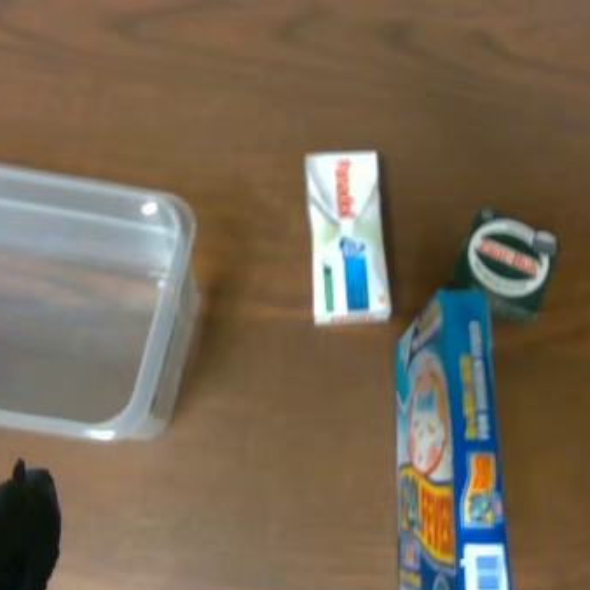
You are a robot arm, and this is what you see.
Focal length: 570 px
[request] how far left-right is the blue packet at pixel column 456, row 587 relative to the hand
Measure in centimeters. Positive means left.
[reply] -5.2
[request] What is the projected distance from the fingertips to the blue packet at pixel column 456, row 587 along the approach direction? Measure in centimeters.
[reply] 10.3
[request] Distance from the jaw tips to the white box at pixel column 351, row 297 along the approach axis? Measure in centimeters.
[reply] 26.6
[request] Vertical offset of the blue packet at pixel column 456, row 587 w.r.t. gripper axis, gripper frame. Measure in centimeters. Use signs: + is down.
[reply] 14.1
